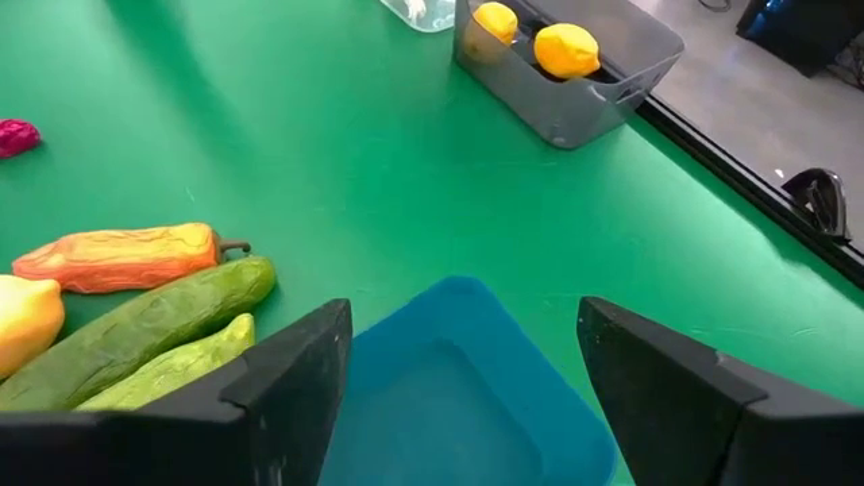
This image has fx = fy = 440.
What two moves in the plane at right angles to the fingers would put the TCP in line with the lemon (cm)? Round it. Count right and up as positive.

-23, -7

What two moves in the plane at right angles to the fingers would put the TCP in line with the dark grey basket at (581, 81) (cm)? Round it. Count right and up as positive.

12, 5

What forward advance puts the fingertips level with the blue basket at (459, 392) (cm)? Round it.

14

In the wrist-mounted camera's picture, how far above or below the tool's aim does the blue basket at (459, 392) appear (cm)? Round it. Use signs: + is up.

-14

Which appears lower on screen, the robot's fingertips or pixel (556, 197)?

the robot's fingertips

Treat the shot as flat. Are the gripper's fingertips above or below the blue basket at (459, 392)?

above

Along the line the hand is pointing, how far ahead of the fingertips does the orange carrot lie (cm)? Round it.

16

